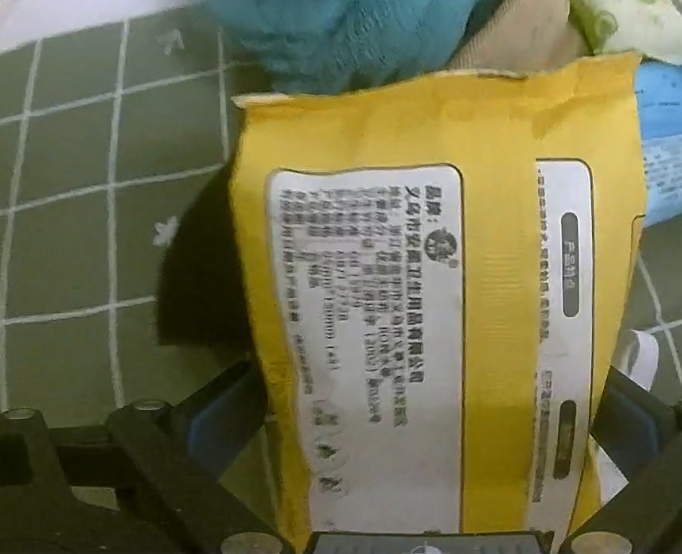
How far from the camera would you say the spot at pixel 243,26 is? Give it in millimeters. Leave out the unit.
Answer:
173
What is the Euclidean distance between the spot at pixel 407,389 and the spot at pixel 243,26? Give it in millimeters. Leave out the unit.
Answer:
127
Of the spot at pixel 56,128 and the spot at pixel 329,183, is the latter farther from the camera? True or false?
Answer:
false
